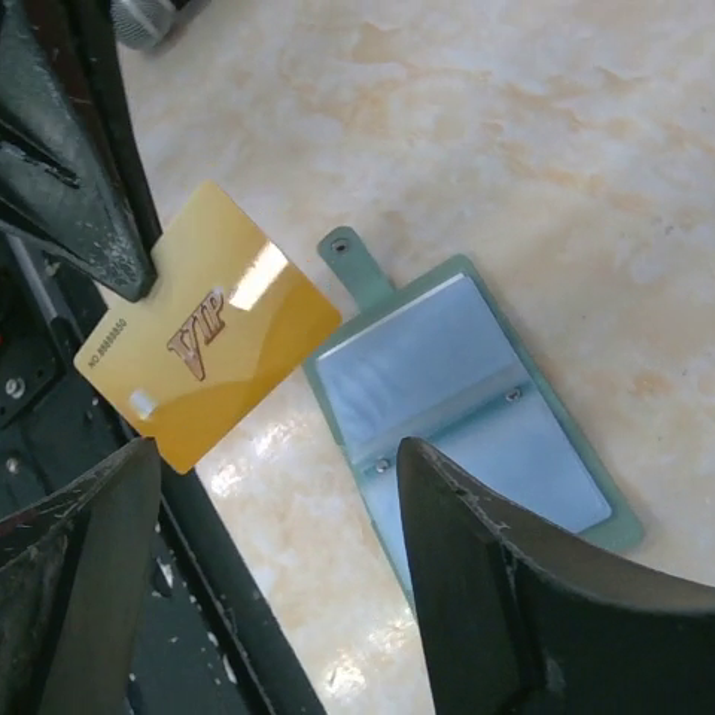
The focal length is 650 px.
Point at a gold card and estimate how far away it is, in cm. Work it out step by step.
Location: (191, 350)
Opposite edges: (154, 285), (263, 397)
Apparent size = √((263 − 154)² + (397 − 285)²) = 156 px
Actual size ≈ 4.6 cm
Depth = focal length × actual size ÷ apparent size = 650 × 4.6 ÷ 156 = 19.2 cm
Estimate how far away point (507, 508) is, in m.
0.100
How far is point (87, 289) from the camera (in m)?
0.464
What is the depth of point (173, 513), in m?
0.377
